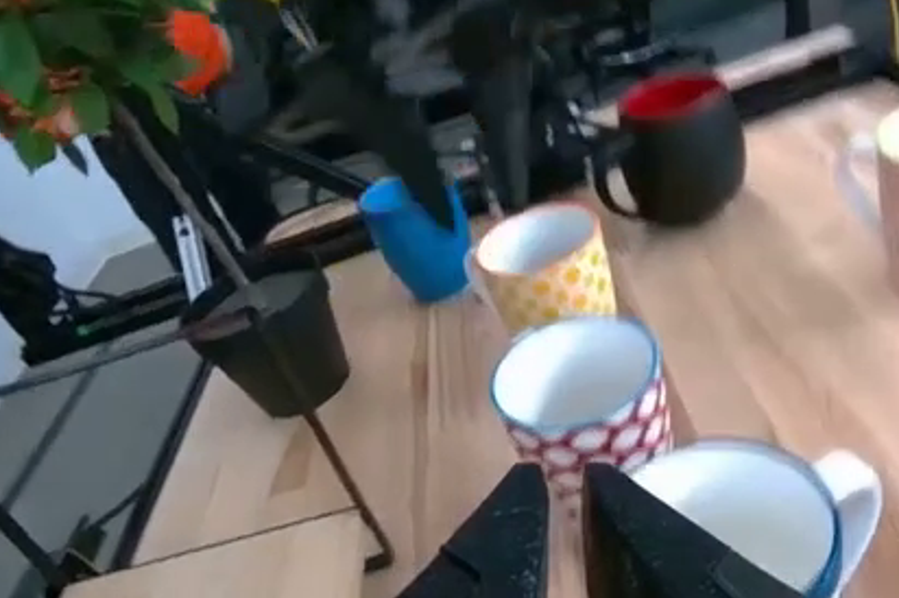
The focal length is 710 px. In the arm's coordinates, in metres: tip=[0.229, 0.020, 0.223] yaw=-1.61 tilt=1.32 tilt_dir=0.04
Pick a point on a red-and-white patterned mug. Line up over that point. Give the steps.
Red-and-white patterned mug: at (579, 391)
Spot straight below the gripper: below the picture
Error right in the picture ≈ -0.018 m
Error up in the picture ≈ 0.224 m
Picture right, in the arm's axes = (cos(yaw), sin(yaw)) = (cos(-1.61), sin(-1.61)) = (-0.039, -0.999)
Picture up, in the arm's axes = (-sin(yaw), cos(yaw)) = (0.999, -0.039)
Move = error right × picture right + error up × picture up = -0.018 × (-0.039, -0.999) + 0.224 × (0.999, -0.039) = (0.224, 0.009) m
Goal = tip + move = (0.229, 0.020) + (0.224, 0.009) = (0.453, 0.029) m
Distance to move = √(0.224² + 0.009²) = 0.224 m
Lined up before the move (within 0.02 m)? 0.224 ≥ 0.02, so no
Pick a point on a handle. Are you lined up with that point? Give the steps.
Handle: at (849, 479)
Spot straight below the gripper: below the picture
Error right in the picture ≈ 0.081 m
Error up in the picture ≈ 0.117 m
Picture right, in the arm's axes = (cos(yaw), sin(yaw)) = (cos(-1.61), sin(-1.61)) = (-0.039, -0.999)
Picture up, in the arm's axes = (-sin(yaw), cos(yaw)) = (0.999, -0.039)
Move = error right × picture right + error up × picture up = 0.081 × (-0.039, -0.999) + 0.117 × (0.999, -0.039) = (0.114, -0.085) m
Goal = tip + move = (0.229, 0.020) + (0.114, -0.085) = (0.343, -0.065) m
Distance to move = √(0.114² + (-0.085)²) = 0.142 m
Lined up (within 0.02 m)? 0.142 ≥ 0.02, so no
